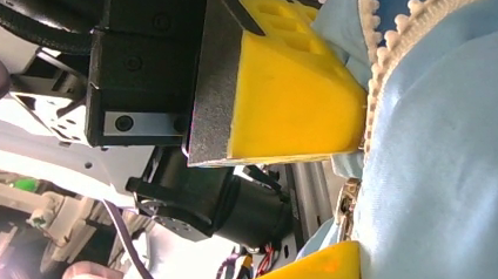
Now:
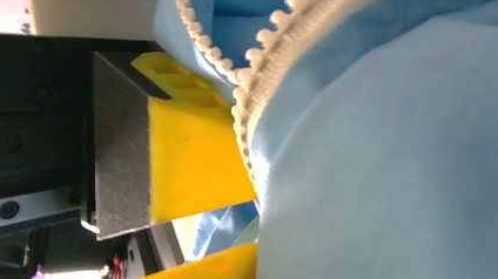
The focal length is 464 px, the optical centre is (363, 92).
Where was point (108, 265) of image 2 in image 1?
[259, 249]
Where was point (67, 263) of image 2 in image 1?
[235, 236]
